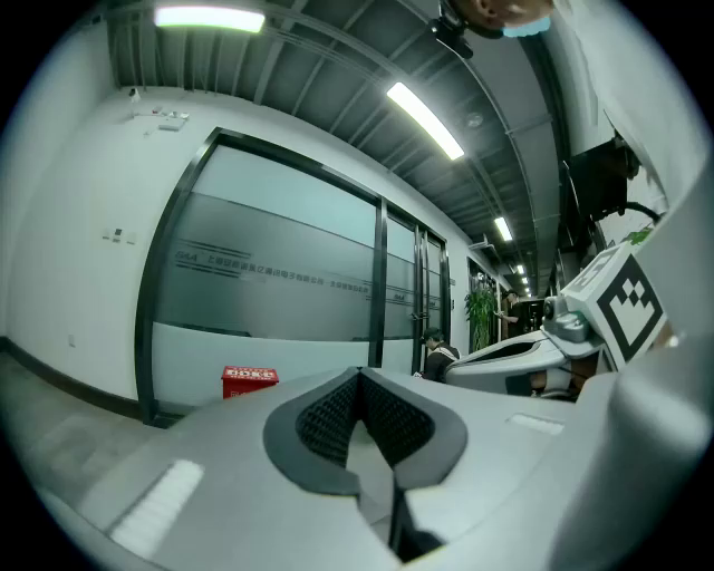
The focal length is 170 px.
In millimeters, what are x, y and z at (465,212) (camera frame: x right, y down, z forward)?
(2418, -1567, 3105)

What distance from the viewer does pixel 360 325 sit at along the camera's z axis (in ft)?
5.687

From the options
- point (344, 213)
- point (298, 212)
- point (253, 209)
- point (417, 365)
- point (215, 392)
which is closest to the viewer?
point (215, 392)

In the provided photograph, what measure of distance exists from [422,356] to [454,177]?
117.29 inches

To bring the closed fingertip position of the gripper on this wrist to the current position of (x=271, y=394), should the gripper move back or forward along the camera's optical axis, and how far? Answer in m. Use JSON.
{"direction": "back", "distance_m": 0.044}

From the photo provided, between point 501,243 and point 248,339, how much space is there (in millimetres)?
5961

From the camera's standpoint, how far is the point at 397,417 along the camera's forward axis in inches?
2.48

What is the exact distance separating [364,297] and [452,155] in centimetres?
216.3

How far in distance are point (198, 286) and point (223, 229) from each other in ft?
1.613

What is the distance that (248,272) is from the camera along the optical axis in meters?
1.204

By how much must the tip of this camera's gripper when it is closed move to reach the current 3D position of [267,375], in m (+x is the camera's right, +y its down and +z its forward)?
(-0.598, 0.563, 0.867)

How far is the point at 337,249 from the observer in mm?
1695

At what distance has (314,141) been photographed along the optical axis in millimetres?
1638

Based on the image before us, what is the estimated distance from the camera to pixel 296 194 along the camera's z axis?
1508mm

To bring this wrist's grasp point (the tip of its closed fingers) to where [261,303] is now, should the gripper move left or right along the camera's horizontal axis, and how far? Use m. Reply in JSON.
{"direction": "left", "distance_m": 0.750}

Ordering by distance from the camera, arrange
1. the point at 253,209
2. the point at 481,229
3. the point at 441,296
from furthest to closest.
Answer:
the point at 481,229
the point at 441,296
the point at 253,209

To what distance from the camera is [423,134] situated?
1.746m

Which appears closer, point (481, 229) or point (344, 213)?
point (344, 213)

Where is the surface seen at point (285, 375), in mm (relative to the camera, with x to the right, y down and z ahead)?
(-583, 766, 1247)

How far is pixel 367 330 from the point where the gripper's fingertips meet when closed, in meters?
1.729

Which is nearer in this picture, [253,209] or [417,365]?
[253,209]

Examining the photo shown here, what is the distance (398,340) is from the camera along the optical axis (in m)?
2.003

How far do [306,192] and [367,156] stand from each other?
1.293 metres

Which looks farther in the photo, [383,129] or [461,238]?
[461,238]

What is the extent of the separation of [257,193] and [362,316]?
5.196 feet

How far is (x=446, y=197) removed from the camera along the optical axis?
2839mm

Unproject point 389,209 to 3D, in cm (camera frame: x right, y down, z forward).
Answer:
(49.3, -105.5, 220.9)
